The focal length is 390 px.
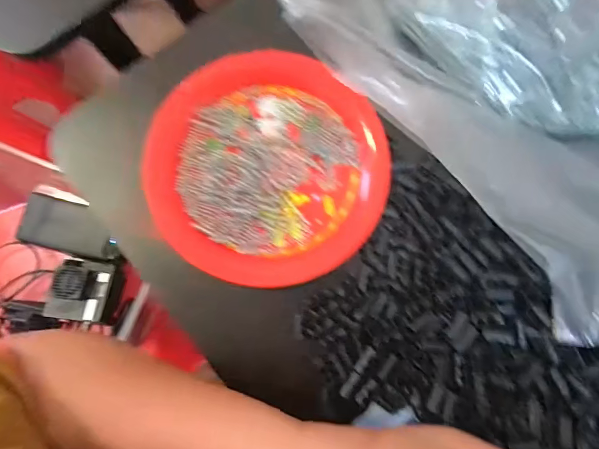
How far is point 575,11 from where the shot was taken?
25.4 centimetres

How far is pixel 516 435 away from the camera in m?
0.23

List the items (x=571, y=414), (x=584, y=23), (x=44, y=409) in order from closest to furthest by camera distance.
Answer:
1. (x=44, y=409)
2. (x=571, y=414)
3. (x=584, y=23)

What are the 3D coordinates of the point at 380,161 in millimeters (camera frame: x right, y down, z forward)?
(59, -45, 275)

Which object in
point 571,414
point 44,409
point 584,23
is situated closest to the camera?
point 44,409

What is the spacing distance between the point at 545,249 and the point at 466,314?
2.47 inches

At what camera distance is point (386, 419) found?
24.9 cm

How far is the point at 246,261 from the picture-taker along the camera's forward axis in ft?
0.88

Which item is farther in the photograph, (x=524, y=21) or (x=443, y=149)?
(x=524, y=21)

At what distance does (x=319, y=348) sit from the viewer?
25.7 centimetres

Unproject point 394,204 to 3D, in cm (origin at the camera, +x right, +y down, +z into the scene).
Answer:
(6.8, -1.5, 27.6)

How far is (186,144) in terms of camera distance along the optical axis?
288mm

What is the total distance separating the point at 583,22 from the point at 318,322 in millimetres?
271

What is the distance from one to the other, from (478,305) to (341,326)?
0.292ft

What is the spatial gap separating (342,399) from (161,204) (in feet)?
0.59

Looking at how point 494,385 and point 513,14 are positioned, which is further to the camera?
point 513,14

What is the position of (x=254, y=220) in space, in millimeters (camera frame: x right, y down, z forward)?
(-32, -3, 277)

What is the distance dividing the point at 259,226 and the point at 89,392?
0.456 ft

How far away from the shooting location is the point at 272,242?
275mm

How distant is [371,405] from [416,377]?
3.5 cm

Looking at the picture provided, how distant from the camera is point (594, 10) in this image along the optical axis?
0.25 m

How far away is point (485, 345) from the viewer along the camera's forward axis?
0.773 ft

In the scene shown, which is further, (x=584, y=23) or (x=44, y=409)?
(x=584, y=23)
